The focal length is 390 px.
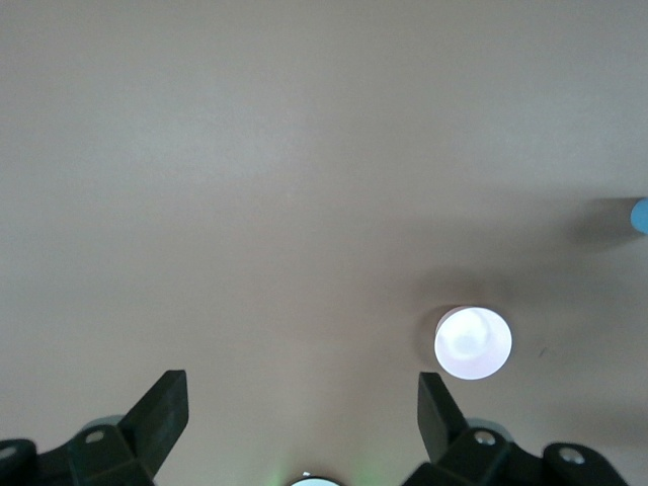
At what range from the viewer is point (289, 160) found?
612 millimetres

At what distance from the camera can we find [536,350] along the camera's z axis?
65.0 centimetres

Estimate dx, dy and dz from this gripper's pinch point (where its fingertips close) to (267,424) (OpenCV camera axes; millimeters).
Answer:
(-95, 252, 528)

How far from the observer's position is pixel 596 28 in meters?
0.561

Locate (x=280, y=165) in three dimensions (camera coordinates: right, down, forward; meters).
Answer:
(-0.072, -0.128, 0.614)

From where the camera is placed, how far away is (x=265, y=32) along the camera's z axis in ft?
1.903

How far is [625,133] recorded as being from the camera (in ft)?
1.917

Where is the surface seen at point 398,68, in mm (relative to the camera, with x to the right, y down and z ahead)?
(106, -267, 582)

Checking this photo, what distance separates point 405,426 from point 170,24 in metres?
0.754

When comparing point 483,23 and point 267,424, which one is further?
point 267,424

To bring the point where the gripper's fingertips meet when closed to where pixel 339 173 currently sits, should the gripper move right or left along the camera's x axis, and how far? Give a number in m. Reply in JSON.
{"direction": "right", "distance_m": 0.030}

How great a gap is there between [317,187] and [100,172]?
350 millimetres

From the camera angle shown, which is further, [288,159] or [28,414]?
[28,414]

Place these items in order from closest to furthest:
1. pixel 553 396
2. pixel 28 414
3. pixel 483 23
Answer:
pixel 483 23
pixel 553 396
pixel 28 414

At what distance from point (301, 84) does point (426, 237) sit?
305 mm

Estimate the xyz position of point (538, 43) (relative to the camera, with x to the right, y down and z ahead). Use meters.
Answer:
(0.308, -0.298, 0.567)

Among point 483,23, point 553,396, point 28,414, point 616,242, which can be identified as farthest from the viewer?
point 28,414

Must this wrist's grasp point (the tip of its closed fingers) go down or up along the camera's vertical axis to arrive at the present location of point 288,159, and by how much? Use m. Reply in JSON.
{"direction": "up", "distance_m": 0.199}

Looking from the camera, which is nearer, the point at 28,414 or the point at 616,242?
the point at 616,242

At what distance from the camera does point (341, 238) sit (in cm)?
63.0

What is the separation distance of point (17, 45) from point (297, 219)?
0.502 m

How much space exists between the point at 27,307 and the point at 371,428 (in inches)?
24.91

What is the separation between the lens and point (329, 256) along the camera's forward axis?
636 mm

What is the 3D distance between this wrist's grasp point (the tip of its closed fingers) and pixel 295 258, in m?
0.478

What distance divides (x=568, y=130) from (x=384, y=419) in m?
0.555

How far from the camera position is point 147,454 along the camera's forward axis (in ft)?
0.396

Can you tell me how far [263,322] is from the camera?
66.0cm
